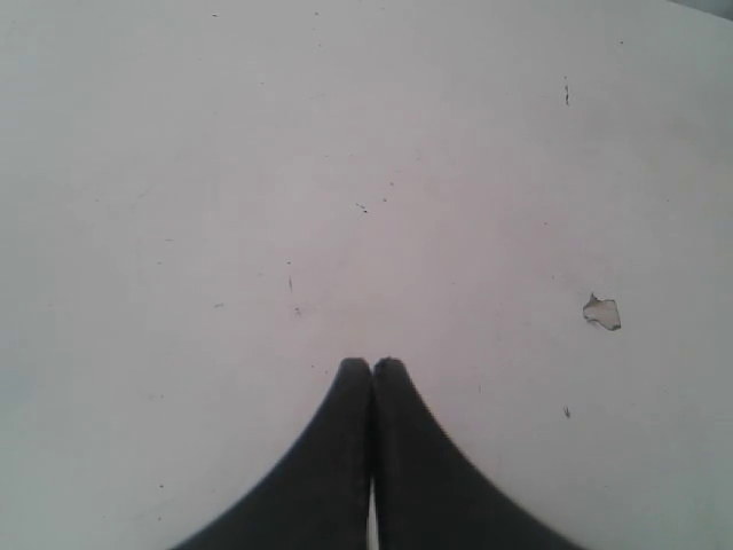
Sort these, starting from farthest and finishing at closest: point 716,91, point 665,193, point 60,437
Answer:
1. point 716,91
2. point 665,193
3. point 60,437

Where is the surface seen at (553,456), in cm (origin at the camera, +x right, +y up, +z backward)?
(8.1, -9.0, -24.6)

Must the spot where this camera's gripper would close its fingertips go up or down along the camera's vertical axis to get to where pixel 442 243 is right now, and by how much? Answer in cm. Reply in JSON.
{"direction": "up", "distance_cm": 3.5}

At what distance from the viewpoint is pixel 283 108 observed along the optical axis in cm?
36.9

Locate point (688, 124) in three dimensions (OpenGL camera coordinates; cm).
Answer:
(26.1, 10.1, -46.1)

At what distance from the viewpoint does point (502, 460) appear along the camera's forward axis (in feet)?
0.788

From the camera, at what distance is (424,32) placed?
1.547ft

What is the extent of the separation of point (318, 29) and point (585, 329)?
11.81 inches

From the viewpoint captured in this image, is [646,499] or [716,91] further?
[716,91]

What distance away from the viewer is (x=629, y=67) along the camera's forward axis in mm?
505

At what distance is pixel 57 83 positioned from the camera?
34.1 centimetres

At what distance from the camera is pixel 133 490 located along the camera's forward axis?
0.206 meters

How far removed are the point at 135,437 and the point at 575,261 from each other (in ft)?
0.809

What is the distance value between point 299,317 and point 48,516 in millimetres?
121

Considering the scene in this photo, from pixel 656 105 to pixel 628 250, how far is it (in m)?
0.190

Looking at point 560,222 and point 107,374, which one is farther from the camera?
point 560,222

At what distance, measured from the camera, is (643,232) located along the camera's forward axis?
36.0 cm

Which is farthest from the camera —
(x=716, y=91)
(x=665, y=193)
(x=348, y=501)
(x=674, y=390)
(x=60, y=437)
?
(x=716, y=91)

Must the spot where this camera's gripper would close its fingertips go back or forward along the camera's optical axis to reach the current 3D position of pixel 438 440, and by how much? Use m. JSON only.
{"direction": "back", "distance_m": 0.035}

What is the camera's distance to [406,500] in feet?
0.225

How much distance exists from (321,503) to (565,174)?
1.163 feet

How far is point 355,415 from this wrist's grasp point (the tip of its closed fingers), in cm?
2.9

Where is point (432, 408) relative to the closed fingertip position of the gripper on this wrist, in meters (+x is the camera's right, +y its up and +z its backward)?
(0.028, -0.038, -0.129)

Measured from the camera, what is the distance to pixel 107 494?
0.203 meters

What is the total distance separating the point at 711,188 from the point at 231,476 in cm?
37.8

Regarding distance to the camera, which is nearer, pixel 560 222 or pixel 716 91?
pixel 560 222

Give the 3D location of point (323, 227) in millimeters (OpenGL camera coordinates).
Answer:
(-23, 12, -307)
